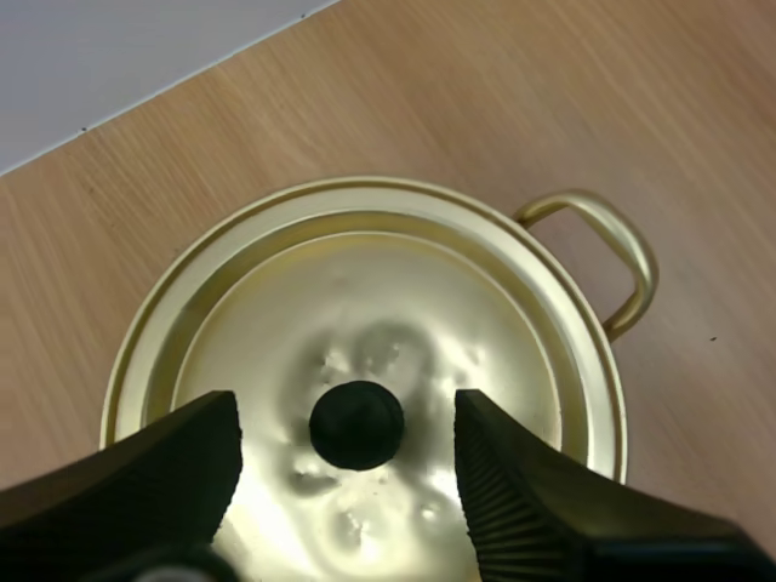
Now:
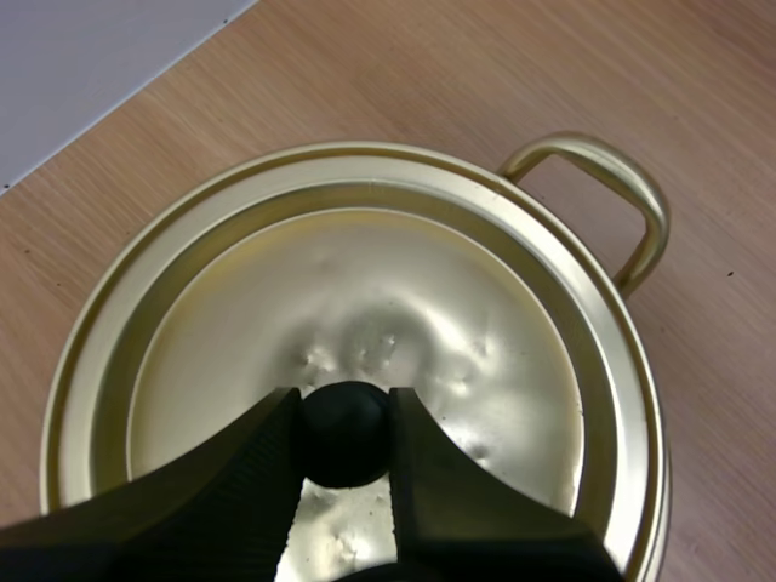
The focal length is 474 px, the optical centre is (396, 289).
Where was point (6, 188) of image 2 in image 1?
[83, 131]
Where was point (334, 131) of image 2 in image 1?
[380, 135]
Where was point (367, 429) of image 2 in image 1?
moved
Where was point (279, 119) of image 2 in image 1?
[333, 115]
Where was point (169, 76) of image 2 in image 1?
[242, 57]
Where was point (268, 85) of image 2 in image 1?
[330, 82]
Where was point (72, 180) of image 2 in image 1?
[140, 134]
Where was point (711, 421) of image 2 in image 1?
[664, 465]
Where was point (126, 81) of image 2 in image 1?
[204, 55]
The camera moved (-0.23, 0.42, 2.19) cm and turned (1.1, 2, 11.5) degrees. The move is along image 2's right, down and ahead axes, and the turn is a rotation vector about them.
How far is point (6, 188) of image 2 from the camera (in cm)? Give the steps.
Same point in image 1: (83, 131)
Lens distortion: small
With the camera's turn undone = (83, 131) rotated by (-1.1, -2, -11.5) degrees = (35, 206)
Disparity in x = 35 - 6 = 29 px
Pixels from centre = 35 - 396 = -361 px
Depth = (focal length * move right - pixels from centre * move ahead) / disparity = (474 * (-0.23) - (-361) * 2.19) / 29 = (-109.02 - (-790.59)) / 29 = 681.57 / 29 = 23.5 cm
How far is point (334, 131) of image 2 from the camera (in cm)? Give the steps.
Same point in image 1: (380, 135)
Lens distortion: small
With the camera's turn undone = (380, 135) rotated by (-1.1, -2, -11.5) degrees = (334, 152)
Disparity in y = 152 - 131 = 21 px
Pixels from centre = 152 - 289 = -137 px
Depth = (focal length * move down - pixels from centre * move ahead) / disparity = (474 * 0.42 - (-137) * 2.19) / 21 = (199.08 - (-300.03)) / 21 = 499.11 / 21 = 23.8 cm
